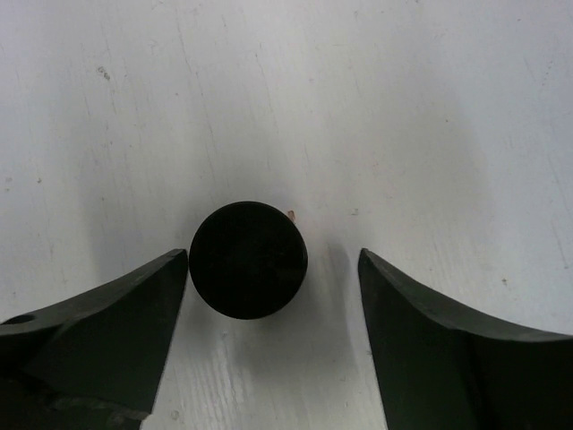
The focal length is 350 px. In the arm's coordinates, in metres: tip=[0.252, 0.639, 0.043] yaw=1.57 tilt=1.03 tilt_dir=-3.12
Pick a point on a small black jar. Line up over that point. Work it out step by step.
Small black jar: at (249, 260)
Going straight down, the gripper lands at: (271, 259)
Gap right in the image ~ -0.007 m
Gap up in the image ~ -0.001 m
Image right, in the arm's axes = (cos(yaw), sin(yaw)) = (cos(1.57), sin(1.57)) = (0.001, 1.000)
Image up, in the arm's axes = (-sin(yaw), cos(yaw)) = (-1.000, 0.001)
Move = gap right * image right + gap up * image up = -0.007 * (0.001, 1.000) + (-0.001) * (-1.000, 0.001) = (0.001, -0.007) m
New position = tip + move = (0.252, 0.639) + (0.001, -0.007) = (0.253, 0.632) m
Distance to move = sqrt(0.001**2 + (-0.007)**2) = 0.007 m
Lined up already (within 0.02 m)? 0.007 < 0.02, so yes
